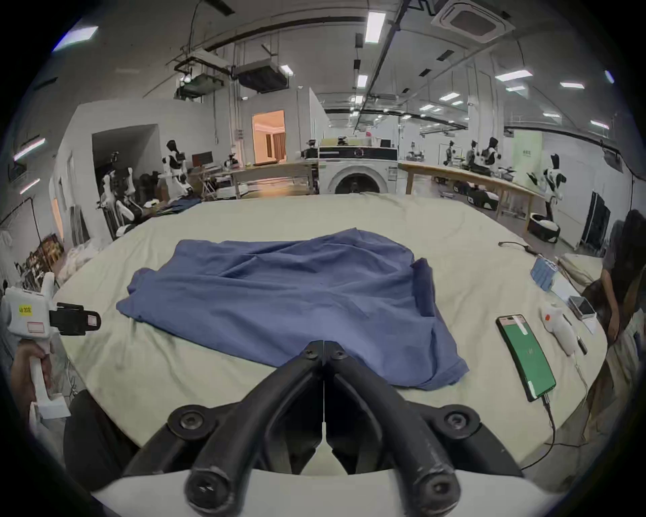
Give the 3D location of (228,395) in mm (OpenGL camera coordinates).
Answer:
(-110, -159, -168)

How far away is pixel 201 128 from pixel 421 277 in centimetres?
680.0

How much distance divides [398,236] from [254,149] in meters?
6.82

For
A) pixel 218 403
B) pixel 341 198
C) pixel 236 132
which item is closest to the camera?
pixel 218 403

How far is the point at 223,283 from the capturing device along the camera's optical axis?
1.073ft

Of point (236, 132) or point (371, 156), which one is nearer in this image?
point (371, 156)

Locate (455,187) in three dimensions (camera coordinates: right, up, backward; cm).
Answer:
(361.5, 193.6, -420.0)

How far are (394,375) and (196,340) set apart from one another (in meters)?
0.27

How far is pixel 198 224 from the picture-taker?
69.2 centimetres

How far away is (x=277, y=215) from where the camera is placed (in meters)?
0.71

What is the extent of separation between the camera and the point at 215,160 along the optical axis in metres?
4.98

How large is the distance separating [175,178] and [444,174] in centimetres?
428.0

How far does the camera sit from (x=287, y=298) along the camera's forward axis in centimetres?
29.4

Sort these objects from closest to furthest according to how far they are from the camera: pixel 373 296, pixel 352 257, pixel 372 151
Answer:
1. pixel 373 296
2. pixel 352 257
3. pixel 372 151

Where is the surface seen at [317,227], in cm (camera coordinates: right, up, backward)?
(-1.7, 9.4, -57.6)

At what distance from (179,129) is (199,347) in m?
6.16

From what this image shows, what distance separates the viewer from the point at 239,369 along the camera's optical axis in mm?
201

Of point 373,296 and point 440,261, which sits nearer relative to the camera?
point 373,296

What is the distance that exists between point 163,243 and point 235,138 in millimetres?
6271

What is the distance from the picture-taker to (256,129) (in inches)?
220.83

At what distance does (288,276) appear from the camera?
0.35 m

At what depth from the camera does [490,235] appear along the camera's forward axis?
525 millimetres

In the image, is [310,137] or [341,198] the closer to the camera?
[341,198]
